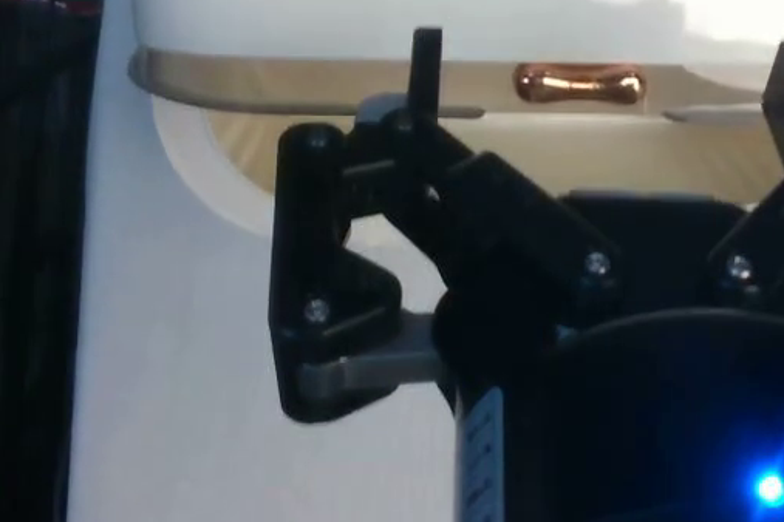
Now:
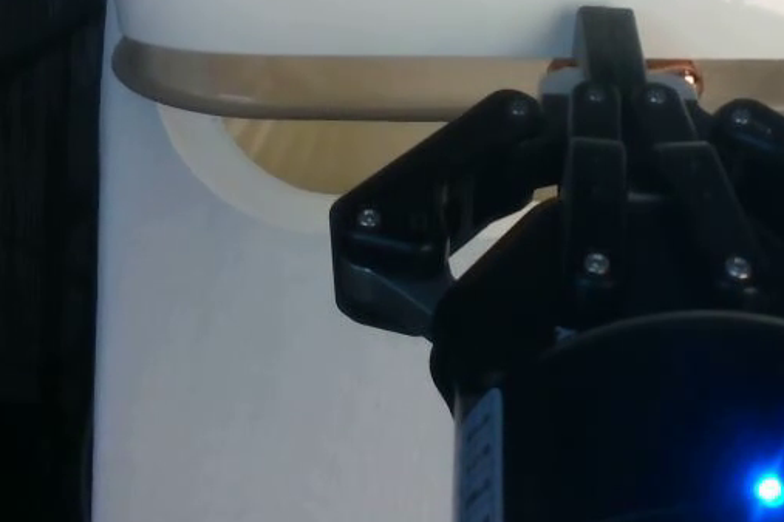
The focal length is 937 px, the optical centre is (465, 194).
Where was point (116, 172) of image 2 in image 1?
[101, 195]
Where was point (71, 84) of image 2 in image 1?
[40, 129]
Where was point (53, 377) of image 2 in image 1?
[11, 423]
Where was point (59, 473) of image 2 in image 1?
out of view
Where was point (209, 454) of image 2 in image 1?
[182, 472]
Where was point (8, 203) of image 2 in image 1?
out of view
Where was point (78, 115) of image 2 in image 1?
[46, 159]
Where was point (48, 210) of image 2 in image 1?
[12, 254]
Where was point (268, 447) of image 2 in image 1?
[239, 464]
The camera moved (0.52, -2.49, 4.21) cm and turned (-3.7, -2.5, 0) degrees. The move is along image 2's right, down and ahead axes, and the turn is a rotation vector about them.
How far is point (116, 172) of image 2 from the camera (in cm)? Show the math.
In image 1: (101, 195)
Lens distortion: small
With the camera's turn undone = (101, 195) rotated by (3.7, 2.5, 0) degrees = (147, 135)
Parallax in y = 135 - 172 = -37 px
Pixels from centre = 135 - 194 = -59 px
Depth = (focal length · move down - pixels from centre · move ahead) / parallax = (937 · (-2.49) - (-59) · 4.21) / (-37) = (-2333.13 - (-248.39)) / (-37) = -2084.74 / (-37) = 56.3 cm
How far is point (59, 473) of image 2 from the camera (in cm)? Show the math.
In image 1: out of view, so can't triangulate
Depth ≈ 155.3 cm
